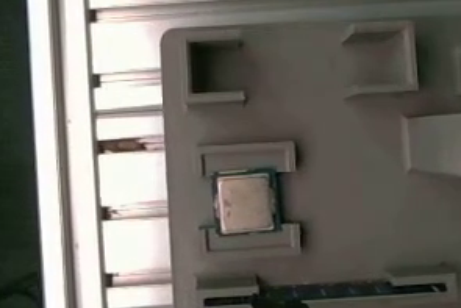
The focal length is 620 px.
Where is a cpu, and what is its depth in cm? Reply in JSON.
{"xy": [241, 204], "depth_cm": 35.2}
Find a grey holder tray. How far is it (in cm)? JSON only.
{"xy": [363, 116], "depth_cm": 36.9}
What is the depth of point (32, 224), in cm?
121.5
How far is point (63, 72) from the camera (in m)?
0.380
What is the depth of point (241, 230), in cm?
35.2
